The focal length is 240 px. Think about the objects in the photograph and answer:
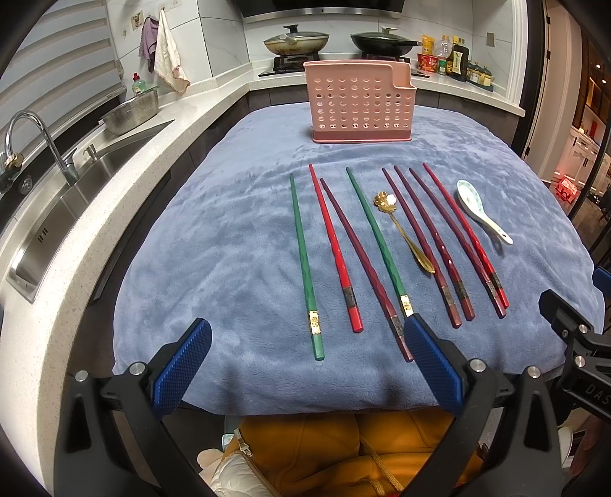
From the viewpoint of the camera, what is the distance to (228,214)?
0.274 metres

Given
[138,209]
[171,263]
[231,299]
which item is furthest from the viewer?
[138,209]

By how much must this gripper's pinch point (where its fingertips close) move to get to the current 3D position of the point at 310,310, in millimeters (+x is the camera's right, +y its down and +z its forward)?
(4, 16, 58)

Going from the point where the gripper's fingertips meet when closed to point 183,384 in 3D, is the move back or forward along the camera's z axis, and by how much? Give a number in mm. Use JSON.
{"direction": "back", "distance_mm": 55}

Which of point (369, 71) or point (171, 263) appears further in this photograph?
point (369, 71)

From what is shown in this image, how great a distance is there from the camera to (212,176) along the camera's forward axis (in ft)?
1.142

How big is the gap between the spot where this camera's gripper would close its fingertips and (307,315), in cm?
6.2

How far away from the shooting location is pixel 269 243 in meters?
0.241

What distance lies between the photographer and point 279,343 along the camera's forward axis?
0.175 metres

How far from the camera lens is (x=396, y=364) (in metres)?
0.152

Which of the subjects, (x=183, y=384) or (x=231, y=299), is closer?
(x=183, y=384)

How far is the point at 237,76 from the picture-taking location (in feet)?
3.011

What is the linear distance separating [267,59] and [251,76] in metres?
0.431

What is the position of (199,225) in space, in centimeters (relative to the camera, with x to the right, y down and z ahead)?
(-13.0, -2.8, 26.7)

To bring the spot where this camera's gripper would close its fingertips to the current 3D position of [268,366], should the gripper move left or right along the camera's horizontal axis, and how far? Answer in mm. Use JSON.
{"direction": "left", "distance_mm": 28}

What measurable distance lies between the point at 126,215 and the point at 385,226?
1.202 ft

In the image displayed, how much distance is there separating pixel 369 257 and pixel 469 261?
0.109m

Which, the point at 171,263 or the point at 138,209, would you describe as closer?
the point at 171,263

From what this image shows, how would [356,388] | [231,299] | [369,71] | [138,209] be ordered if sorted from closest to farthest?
[356,388] → [231,299] → [369,71] → [138,209]

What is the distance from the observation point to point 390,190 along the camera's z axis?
279 mm

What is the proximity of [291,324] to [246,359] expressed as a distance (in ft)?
0.155

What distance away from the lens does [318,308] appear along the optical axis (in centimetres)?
19.2

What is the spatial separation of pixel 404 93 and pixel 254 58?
1287 millimetres

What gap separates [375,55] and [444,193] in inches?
41.40

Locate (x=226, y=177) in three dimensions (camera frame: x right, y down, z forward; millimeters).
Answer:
(-121, -108, 335)

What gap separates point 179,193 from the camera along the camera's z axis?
34.4 centimetres

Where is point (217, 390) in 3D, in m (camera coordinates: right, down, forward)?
(-0.071, 0.114, 0.155)
